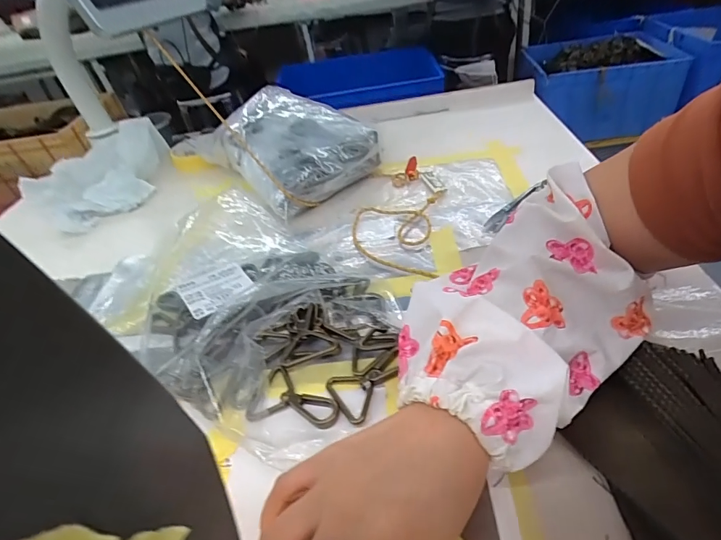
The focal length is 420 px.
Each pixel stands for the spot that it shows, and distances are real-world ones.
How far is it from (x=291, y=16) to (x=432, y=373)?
2.629 m

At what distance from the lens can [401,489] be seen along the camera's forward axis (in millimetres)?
177

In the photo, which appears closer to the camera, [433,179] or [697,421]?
[697,421]

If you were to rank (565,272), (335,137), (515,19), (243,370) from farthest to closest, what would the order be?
(515,19) > (335,137) > (243,370) > (565,272)

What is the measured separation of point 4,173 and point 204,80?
1.048m

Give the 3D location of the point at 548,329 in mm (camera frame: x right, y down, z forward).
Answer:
(106, 34, 226)

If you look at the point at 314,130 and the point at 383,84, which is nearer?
the point at 314,130

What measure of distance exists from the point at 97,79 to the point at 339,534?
2889 millimetres

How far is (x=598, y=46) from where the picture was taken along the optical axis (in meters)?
2.196

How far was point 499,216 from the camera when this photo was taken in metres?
0.411

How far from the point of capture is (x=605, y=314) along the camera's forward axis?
0.248 metres

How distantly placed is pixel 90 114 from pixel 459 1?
1882 mm

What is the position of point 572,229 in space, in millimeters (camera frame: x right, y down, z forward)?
(136, -26, 256)

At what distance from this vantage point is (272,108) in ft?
1.745

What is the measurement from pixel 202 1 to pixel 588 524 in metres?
0.619

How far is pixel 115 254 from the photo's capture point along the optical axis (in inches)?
21.88

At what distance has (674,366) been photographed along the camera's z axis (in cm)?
23.4

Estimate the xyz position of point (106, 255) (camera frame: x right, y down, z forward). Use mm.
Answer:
(-307, -18, 551)

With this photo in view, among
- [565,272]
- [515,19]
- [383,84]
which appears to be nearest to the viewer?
[565,272]

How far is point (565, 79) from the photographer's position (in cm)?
193.2

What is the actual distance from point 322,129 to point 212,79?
2055 mm

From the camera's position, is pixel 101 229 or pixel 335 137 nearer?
pixel 335 137

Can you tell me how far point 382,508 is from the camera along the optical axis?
17.0 centimetres
